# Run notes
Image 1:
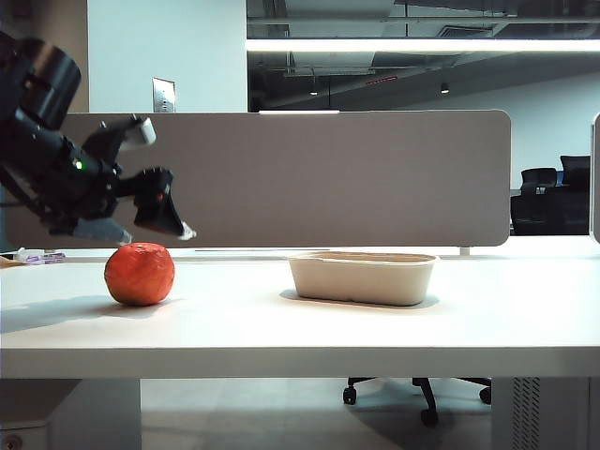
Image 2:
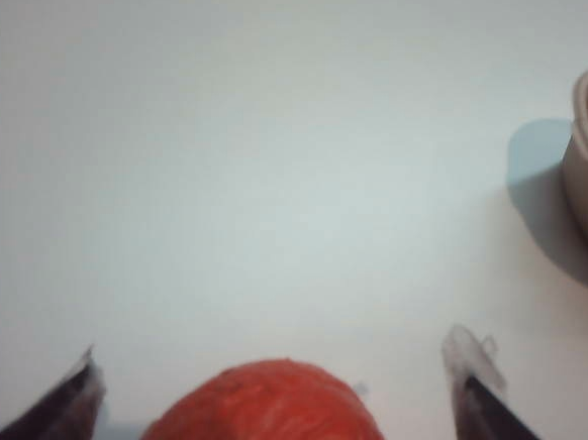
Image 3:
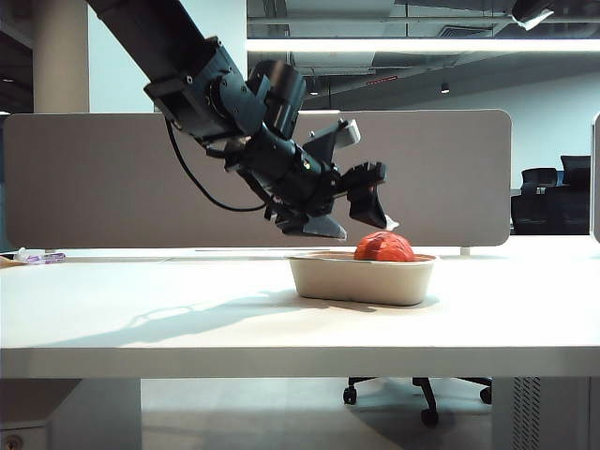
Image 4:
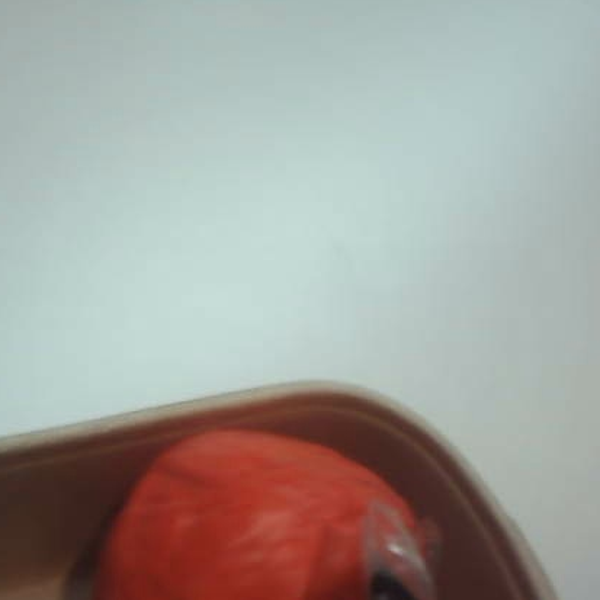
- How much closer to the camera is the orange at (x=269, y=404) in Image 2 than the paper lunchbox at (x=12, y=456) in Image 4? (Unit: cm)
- 3.9 centimetres
